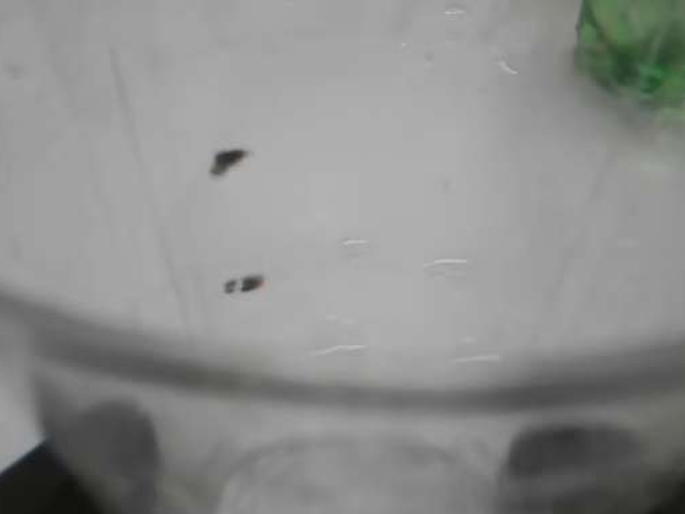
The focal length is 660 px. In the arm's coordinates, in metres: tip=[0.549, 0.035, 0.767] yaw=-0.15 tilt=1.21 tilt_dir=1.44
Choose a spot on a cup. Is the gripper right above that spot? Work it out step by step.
Cup: pixel (337, 269)
Going straight down, the gripper lands at: (337, 483)
Gap right in the image: about 0.001 m
Gap up in the image: about 0.059 m
Image right, in the arm's axes = (cos(yaw), sin(yaw)) = (cos(-0.15), sin(-0.15)) = (0.989, -0.149)
Image up, in the arm's axes = (-sin(yaw), cos(yaw)) = (0.149, 0.989)
Move = gap right * image right + gap up * image up = 0.001 * (0.989, -0.149) + 0.059 * (0.149, 0.989) = (0.010, 0.058) m
Goal = tip + move = (0.549, 0.035) + (0.010, 0.058) = (0.559, 0.093) m
Distance to move = sqrt(0.010^2 + 0.058^2) = 0.059 m
Lined up (within 0.02 m)? 0.059 >= 0.02, so no
